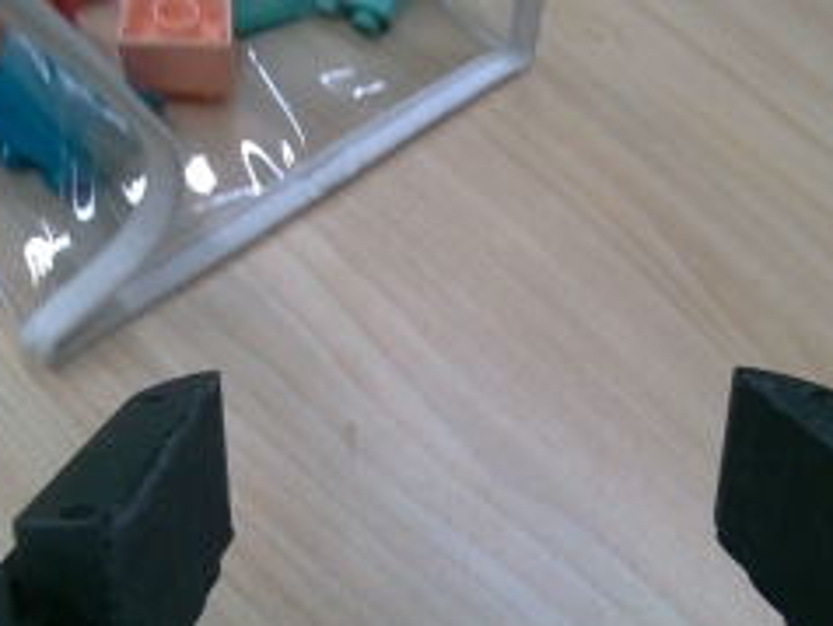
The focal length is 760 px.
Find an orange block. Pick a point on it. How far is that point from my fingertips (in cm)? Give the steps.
Where the fingertips would meet: at (468, 408), depth: about 11.2 cm
Orange block: at (176, 40), depth: about 21.7 cm
Ahead = object depth - fingertip depth = 21.7 - 11.2 = 10.5 cm
Right of the fingertips: about -7.5 cm
Down from the fingertips: about -9.9 cm
Distance = sqrt(ahead^2 + right^2 + down^2) = sqrt(10.5^2 + (-7.5)^2 + (-9.9)^2) = 16.3 cm
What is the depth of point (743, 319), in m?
0.249
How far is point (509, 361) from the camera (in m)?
0.219
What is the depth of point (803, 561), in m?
0.080
